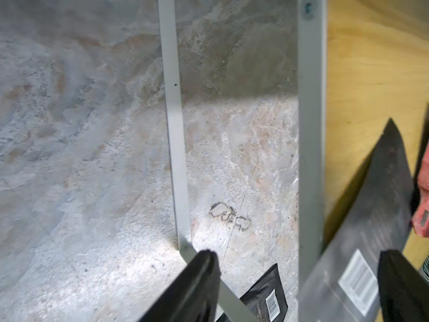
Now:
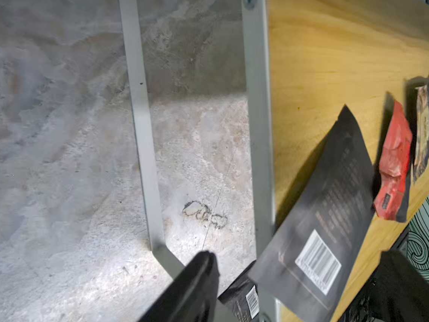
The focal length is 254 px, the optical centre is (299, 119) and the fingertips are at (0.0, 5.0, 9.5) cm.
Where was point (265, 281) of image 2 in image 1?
[310, 301]
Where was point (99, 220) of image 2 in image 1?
[132, 218]
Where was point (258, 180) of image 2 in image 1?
[305, 195]
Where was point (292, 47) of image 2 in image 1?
[346, 59]
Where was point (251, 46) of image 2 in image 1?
[307, 58]
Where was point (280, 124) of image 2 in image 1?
[332, 140]
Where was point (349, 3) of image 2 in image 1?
[399, 11]
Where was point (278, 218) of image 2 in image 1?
[326, 236]
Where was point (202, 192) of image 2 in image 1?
[228, 194]
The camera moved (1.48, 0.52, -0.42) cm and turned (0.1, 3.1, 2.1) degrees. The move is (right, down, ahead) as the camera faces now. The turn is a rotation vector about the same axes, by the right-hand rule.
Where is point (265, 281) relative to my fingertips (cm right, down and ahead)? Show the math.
In image 1: (310, 301)
Lens distortion: small
With the camera's turn undone = (310, 301) rotated by (-0.1, -3.1, -2.1) degrees = (303, 301)
Shift in x = 303 − 265 = 38 px
Pixels from centre = 303 − 299 = 4 px
Depth = (focal length × move right − pixels from centre × move ahead) ÷ shift = (254 × 1.48 − 4 × (-0.42)) ÷ 38 = (375.92 − (-1.68)) ÷ 38 = 377.6 ÷ 38 = 9.9 cm
Right of the camera ≈ -1.3 cm
Down from the camera ≈ 6.0 cm
From the fingertips = (right, down, depth) − fingertips = (-1.3, 6.0, 9.9) − (0.0, 5.0, 9.5) = (-1.3, 1.0, 0.4) cm
Between the fingers? yes
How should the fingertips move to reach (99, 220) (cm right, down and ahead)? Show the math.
In image 1: (132, 218)
Lens distortion: small
With the camera's turn undone = (132, 218) rotated by (-0.1, -3.1, -2.1) degrees = (115, 229)
Shift in x = 115 − 99 = 16 px
Pixels from centre = 115 − 299 = -184 px
Depth = (focal length × move right − pixels from centre × move ahead) ÷ shift = (254 × 1.48 − (-184) × (-0.42)) ÷ 16 = (375.92 − 77.28) ÷ 16 = 298.64 ÷ 16 = 18.7 cm
Right of the camera ≈ -14.7 cm
Down from the camera ≈ 6.9 cm
From the fingertips = (right, down, depth) − fingertips = (-14.7, 6.9, 18.7) − (0.0, 5.0, 9.5) = (-14.7, 1.9, 9.2) cm
Between the fingers? no
